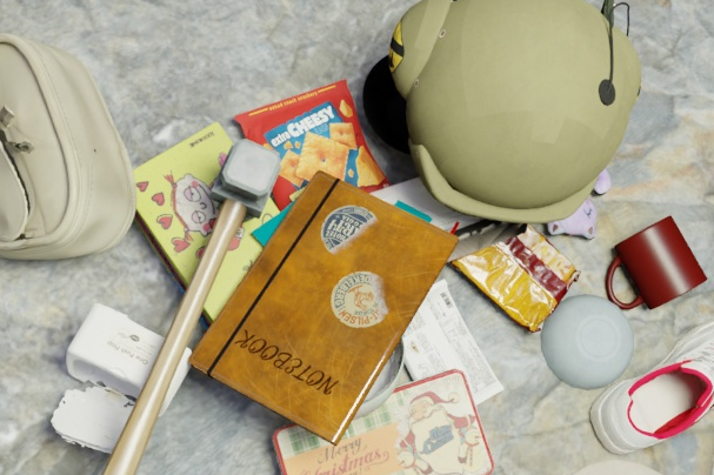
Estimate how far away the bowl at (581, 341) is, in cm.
118.1
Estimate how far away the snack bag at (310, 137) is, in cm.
116.0
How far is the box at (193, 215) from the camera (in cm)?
109.1
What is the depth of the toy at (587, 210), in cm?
122.7
